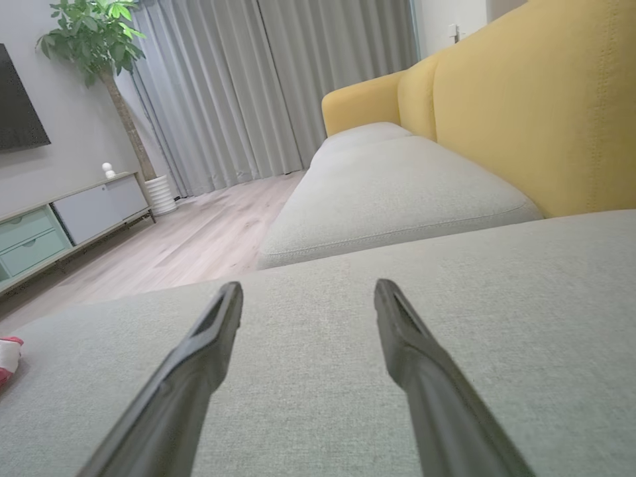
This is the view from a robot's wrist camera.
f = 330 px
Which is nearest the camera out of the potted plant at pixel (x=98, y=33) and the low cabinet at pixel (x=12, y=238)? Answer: low cabinet
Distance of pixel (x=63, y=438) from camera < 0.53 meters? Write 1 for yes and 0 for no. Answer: 1
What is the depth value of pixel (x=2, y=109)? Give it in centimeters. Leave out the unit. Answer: 210
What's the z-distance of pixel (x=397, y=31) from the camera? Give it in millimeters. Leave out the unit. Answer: 3218
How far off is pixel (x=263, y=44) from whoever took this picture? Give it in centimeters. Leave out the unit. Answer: 337
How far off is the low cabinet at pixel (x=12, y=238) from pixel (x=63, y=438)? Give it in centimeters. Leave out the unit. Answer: 218
